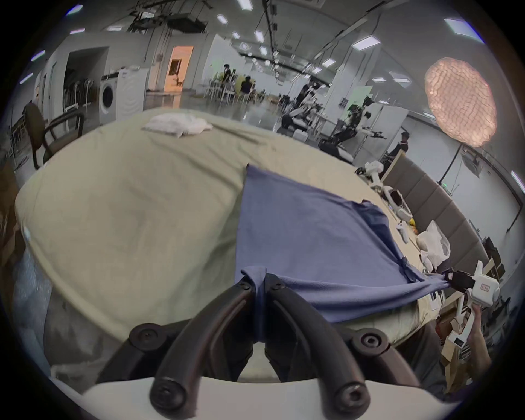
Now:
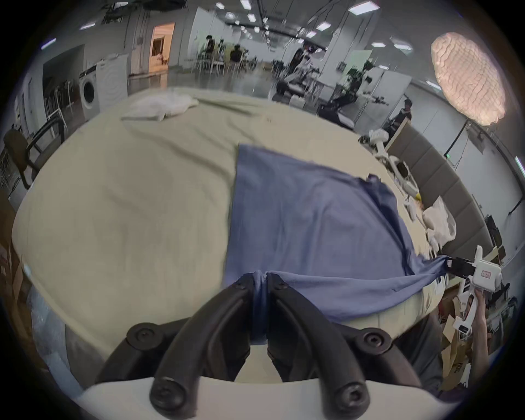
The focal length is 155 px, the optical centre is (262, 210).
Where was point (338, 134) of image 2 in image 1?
[336, 165]
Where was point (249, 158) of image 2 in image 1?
[255, 177]
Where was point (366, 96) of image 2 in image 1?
[365, 131]
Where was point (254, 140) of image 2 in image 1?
[260, 163]
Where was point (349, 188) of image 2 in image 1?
[343, 209]
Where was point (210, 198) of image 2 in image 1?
[220, 205]
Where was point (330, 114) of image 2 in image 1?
[330, 149]
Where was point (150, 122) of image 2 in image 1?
[168, 136]
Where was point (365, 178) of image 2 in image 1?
[358, 202]
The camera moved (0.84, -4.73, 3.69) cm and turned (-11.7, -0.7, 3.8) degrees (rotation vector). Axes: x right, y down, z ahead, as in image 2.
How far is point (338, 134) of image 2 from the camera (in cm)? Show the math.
Match in image 1: (336, 165)
Lens distortion: too large to triangulate
Estimated depth ≈ 76.2 cm
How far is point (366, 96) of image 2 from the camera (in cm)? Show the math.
Match in image 1: (365, 131)
Lens distortion: too large to triangulate
Estimated depth ≈ 167.4 cm
